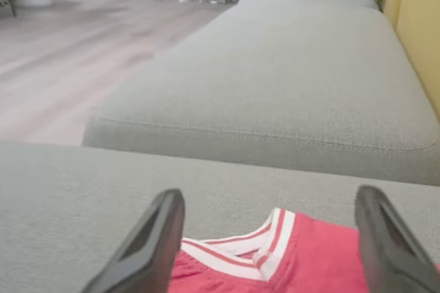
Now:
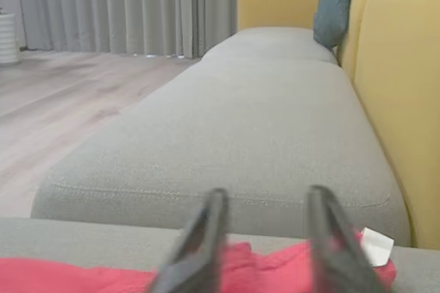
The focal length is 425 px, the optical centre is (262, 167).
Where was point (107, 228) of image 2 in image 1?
[160, 158]
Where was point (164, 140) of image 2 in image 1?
[208, 78]
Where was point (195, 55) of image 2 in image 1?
[228, 0]
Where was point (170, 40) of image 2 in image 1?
out of view
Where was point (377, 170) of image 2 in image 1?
[422, 115]
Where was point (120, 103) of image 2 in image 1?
[154, 48]
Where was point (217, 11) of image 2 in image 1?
out of view
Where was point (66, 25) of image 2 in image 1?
out of view
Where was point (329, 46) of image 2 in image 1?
out of view
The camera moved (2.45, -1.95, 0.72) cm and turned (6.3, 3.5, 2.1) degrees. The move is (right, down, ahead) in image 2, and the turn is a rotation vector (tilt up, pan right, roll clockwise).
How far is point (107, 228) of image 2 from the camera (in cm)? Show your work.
In image 1: (160, 158)
Lens distortion: small
Without the rotation = (160, 158) rotated by (-6.3, -3.5, -2.1) degrees = (132, 209)
Parallax in x = 132 - 107 = 25 px
Pixels from centre = 132 - 262 = -130 px
Depth = (focal length * move right - pixels from centre * move ahead) / parallax = (425 * 2.45 - (-130) * 0.72) / 25 = (1041.25 - (-93.6)) / 25 = 1134.85 / 25 = 45.4 cm
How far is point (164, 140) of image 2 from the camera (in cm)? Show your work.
In image 1: (208, 78)
Lens distortion: small
Without the rotation = (208, 78) rotated by (-6.3, -3.5, -2.1) degrees = (180, 128)
Parallax in x = 180 - 164 = 16 px
Pixels from centre = 180 - 262 = -82 px
Depth = (focal length * move right - pixels from centre * move ahead) / parallax = (425 * 2.45 - (-82) * 0.72) / 16 = (1041.25 - (-59.04)) / 16 = 1100.29 / 16 = 68.8 cm
